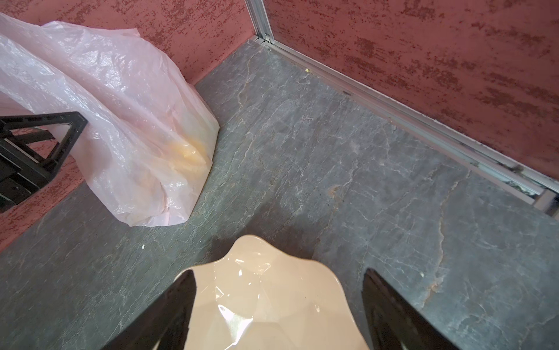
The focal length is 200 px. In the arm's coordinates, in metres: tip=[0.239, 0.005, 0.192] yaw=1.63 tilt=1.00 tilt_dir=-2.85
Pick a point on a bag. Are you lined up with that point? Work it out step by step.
Bag: at (142, 151)
Spot straight below the gripper: (316, 281)
Gap right in the image ≈ -0.197 m
Gap up in the image ≈ 0.141 m
Image right, in the arm's axes = (cos(yaw), sin(yaw)) = (cos(1.63), sin(1.63)) = (-0.059, 0.998)
Image up, in the arm's axes = (-sin(yaw), cos(yaw)) = (-0.998, -0.059)
Move = gap right * image right + gap up * image up = -0.197 * (-0.059, 0.998) + 0.141 * (-0.998, -0.059) = (-0.129, -0.205) m
Target = tip + move = (0.239, 0.005) + (-0.129, -0.205) = (0.110, -0.200) m
Distance to move = sqrt((-0.129)^2 + (-0.205)^2) = 0.242 m
Lined up (within 0.02 m)? 0.242 >= 0.02, so no
